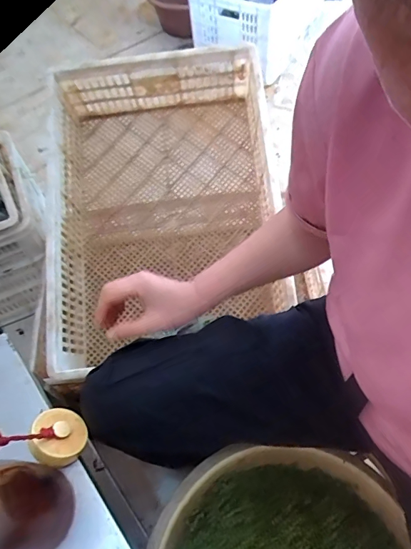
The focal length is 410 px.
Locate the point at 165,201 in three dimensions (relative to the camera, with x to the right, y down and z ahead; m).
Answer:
(-0.095, -0.173, 0.988)

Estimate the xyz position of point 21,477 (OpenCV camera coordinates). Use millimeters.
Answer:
(-182, 202, 410)

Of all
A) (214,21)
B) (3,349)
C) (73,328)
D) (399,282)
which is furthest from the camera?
(214,21)

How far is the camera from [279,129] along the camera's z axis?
150.3 centimetres

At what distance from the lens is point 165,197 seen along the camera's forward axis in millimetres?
987

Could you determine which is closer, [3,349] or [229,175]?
[3,349]

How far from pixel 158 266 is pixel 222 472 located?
480 mm

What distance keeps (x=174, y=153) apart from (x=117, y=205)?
19.0cm

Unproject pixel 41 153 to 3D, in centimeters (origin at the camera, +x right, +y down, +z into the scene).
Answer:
(-61.2, -45.2, 154.2)

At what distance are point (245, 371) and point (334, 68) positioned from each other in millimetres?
348

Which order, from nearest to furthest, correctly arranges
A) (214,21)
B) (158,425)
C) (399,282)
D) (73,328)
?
(399,282), (158,425), (73,328), (214,21)

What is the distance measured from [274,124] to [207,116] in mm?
527

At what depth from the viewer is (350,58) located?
0.814 feet

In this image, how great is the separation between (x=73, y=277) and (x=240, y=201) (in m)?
0.41

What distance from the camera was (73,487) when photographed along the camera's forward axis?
0.47 metres

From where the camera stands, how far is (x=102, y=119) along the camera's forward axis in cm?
105.3

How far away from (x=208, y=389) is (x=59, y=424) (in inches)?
7.16

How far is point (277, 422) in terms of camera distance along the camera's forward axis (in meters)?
0.52

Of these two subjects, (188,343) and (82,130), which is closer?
(188,343)

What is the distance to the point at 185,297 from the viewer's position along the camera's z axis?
51.3 centimetres

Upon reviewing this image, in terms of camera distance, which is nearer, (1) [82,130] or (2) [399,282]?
(2) [399,282]

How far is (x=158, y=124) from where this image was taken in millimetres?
1017

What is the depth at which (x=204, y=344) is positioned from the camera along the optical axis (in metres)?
0.52
